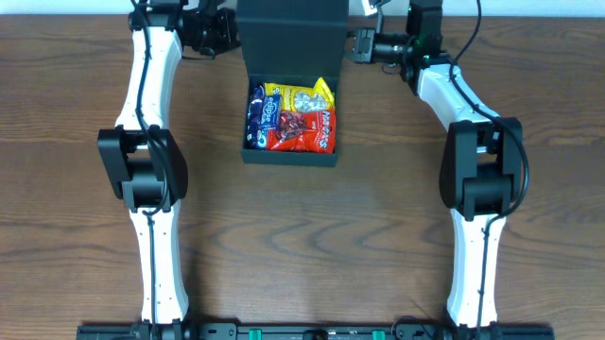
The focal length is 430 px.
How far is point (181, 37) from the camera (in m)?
0.679
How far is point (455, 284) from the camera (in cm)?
68.4
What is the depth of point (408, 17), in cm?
77.2
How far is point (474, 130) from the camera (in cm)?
57.3
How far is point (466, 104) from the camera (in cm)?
62.9
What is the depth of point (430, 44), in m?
0.771
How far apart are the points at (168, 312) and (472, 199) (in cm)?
48.2
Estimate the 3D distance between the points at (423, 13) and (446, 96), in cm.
17.0
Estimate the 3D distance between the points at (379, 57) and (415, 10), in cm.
10.9
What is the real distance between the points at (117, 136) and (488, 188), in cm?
50.1
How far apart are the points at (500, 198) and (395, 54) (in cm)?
35.1
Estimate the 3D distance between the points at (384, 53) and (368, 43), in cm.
4.4
